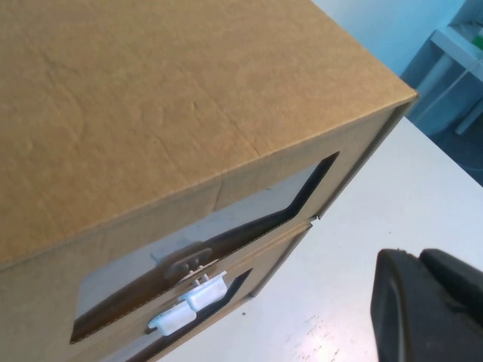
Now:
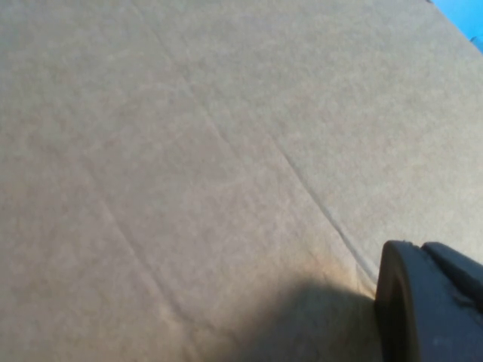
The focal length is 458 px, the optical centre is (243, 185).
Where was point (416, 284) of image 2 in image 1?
on the gripper
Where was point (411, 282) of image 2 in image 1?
on the gripper
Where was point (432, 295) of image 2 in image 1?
on the gripper
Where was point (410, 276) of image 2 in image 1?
on the gripper
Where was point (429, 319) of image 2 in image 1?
on the gripper
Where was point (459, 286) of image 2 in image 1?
on the gripper
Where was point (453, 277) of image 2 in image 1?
on the gripper
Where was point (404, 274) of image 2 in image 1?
on the gripper
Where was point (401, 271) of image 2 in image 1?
on the gripper
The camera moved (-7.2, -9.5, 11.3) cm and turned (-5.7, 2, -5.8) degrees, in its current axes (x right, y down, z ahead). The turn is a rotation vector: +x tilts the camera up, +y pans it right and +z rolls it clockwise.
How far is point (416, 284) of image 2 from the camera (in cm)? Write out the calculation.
In image 1: it moves with the camera, so can't triangulate
Estimated depth ~ 9.3 cm
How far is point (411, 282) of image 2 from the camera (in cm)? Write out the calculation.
In image 1: it moves with the camera, so can't triangulate
Estimated depth ~ 9.3 cm
